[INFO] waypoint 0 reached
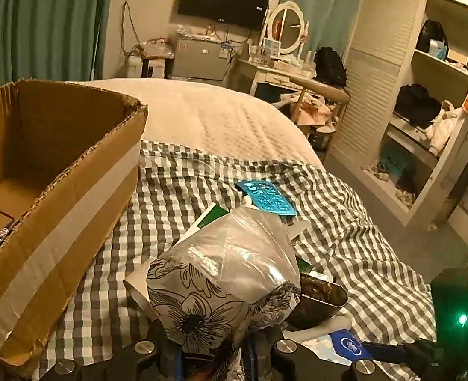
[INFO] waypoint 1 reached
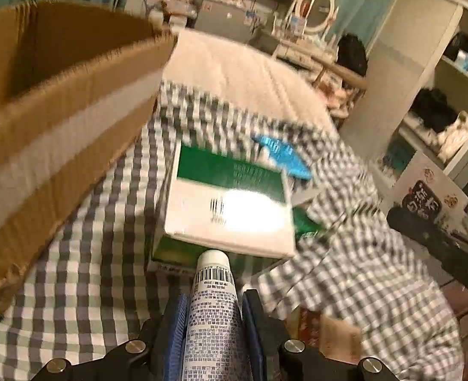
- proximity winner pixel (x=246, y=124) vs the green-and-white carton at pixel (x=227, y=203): the green-and-white carton at pixel (x=227, y=203)
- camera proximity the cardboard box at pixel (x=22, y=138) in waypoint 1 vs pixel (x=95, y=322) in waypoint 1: the cardboard box at pixel (x=22, y=138) in waypoint 1
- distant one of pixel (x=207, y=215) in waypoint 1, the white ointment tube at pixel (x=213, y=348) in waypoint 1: pixel (x=207, y=215) in waypoint 1
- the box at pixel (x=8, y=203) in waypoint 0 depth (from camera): 26 centimeters
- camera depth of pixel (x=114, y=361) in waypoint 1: 6 centimeters
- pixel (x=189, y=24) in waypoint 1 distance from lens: 158 centimeters
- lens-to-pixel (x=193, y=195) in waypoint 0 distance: 38 centimeters
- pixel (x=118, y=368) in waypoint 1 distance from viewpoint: 6 centimeters
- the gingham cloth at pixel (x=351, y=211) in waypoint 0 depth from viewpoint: 44 centimeters
